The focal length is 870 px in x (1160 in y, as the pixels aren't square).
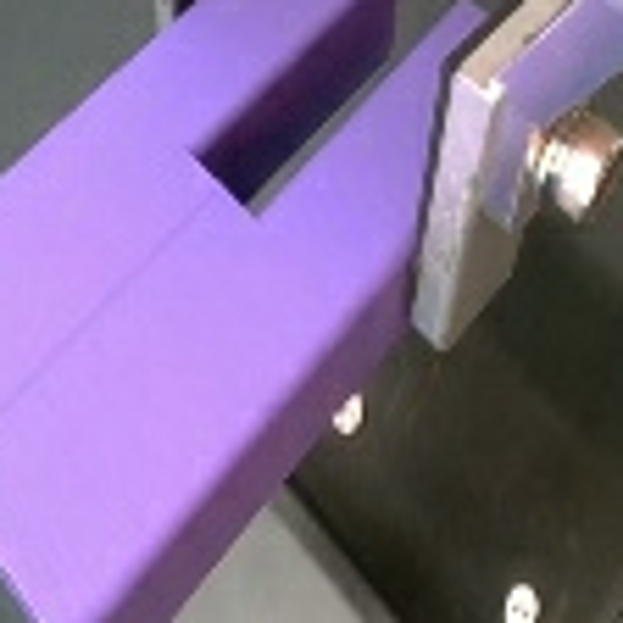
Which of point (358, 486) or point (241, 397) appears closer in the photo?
point (241, 397)

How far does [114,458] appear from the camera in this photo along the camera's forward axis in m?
0.118

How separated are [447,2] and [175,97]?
0.220 meters

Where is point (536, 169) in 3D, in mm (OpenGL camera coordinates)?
(30, 14, -117)

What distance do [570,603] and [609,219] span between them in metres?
0.100

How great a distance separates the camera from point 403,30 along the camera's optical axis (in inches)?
13.61

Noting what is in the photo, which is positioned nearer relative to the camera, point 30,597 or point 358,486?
point 30,597

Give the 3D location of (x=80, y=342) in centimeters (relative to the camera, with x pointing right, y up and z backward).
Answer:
(-3.4, -0.3, -12.5)

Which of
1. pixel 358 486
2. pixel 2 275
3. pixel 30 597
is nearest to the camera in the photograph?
pixel 30 597

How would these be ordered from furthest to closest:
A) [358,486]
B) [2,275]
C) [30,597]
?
[358,486]
[2,275]
[30,597]

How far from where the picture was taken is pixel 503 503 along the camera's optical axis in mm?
288

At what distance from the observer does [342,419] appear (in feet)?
0.996

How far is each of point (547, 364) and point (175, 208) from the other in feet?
0.598

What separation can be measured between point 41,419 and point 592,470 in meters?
0.209

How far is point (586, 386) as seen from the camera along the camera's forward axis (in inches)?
11.06

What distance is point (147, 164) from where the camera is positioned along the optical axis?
140 millimetres

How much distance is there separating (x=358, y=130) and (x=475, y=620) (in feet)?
0.567

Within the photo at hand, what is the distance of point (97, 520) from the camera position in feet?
0.375

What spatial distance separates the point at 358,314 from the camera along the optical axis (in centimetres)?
13.3

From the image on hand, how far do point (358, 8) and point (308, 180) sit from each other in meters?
0.036

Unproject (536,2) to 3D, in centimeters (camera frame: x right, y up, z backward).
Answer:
(3.0, 3.0, -11.7)

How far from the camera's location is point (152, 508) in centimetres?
11.6
